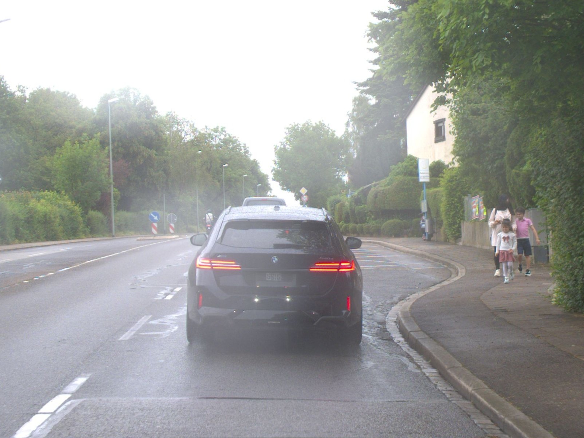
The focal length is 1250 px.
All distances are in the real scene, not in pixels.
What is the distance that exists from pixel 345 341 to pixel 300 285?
30.7 inches

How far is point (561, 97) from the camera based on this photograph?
1641 centimetres

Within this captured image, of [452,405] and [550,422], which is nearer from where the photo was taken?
[550,422]

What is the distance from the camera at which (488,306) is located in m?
17.6

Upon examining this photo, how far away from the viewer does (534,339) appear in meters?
13.1

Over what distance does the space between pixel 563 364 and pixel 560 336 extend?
2146 millimetres

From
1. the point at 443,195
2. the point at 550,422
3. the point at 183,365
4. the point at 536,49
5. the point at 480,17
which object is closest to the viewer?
the point at 550,422

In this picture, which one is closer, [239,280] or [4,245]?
[239,280]

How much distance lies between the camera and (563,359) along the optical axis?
37.6 ft

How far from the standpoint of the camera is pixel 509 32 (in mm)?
15428

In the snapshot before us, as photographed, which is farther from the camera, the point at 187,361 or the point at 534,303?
the point at 534,303

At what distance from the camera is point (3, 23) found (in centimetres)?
5628

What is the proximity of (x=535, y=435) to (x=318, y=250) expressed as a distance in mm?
4490

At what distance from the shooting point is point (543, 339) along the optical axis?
1309 centimetres

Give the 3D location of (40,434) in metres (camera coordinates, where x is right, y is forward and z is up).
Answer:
(-1.69, 8.41, -1.44)

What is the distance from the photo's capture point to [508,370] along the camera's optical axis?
36.3 ft

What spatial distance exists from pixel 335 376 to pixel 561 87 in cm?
518

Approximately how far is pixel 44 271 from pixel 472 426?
21.3 meters

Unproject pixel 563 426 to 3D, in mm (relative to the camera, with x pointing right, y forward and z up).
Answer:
(1807, 8358, -1373)

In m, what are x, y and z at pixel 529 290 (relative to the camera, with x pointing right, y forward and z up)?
(3.88, 20.49, -1.16)

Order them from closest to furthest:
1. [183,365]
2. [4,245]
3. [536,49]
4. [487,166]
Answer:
[183,365]
[536,49]
[487,166]
[4,245]

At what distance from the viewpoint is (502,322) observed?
49.1 ft

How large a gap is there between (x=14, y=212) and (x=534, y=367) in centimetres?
5229
